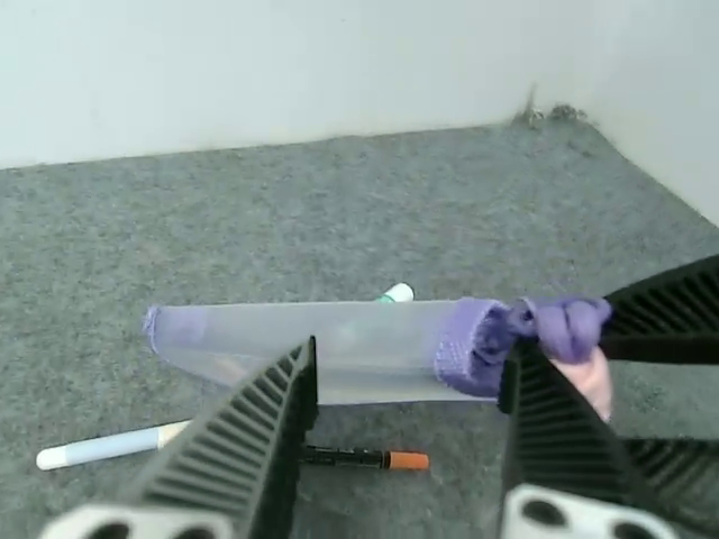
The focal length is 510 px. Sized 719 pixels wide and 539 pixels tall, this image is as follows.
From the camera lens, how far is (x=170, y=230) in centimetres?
43.4

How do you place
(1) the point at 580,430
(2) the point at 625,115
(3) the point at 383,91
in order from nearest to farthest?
(1) the point at 580,430, (3) the point at 383,91, (2) the point at 625,115

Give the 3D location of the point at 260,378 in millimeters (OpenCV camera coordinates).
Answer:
(-21, 24, 109)

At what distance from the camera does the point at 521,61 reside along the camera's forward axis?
662 millimetres

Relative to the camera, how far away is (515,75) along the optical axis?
67.4 cm

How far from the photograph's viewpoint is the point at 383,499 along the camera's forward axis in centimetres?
30.9

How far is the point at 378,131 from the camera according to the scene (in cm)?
62.4

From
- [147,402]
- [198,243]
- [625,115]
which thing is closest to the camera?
[147,402]

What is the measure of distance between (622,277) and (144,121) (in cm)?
49.5

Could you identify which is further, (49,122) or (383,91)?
(383,91)

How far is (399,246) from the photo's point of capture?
1.582 feet

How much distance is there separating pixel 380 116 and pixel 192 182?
0.801 feet

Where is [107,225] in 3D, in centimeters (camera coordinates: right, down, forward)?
(-20.8, -3.7, 42.3)

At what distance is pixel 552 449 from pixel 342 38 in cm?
50.7

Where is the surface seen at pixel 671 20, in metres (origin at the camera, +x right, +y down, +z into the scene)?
(0.395, -0.314, 0.638)

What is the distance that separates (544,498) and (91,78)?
482mm

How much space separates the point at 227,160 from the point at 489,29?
0.346 meters

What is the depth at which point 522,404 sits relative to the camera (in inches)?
4.13

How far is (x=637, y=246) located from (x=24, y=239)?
0.595 m

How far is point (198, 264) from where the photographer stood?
413 mm

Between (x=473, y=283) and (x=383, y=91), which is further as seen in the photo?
(x=383, y=91)

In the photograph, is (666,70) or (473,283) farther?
(666,70)

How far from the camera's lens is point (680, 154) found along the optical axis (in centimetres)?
66.8
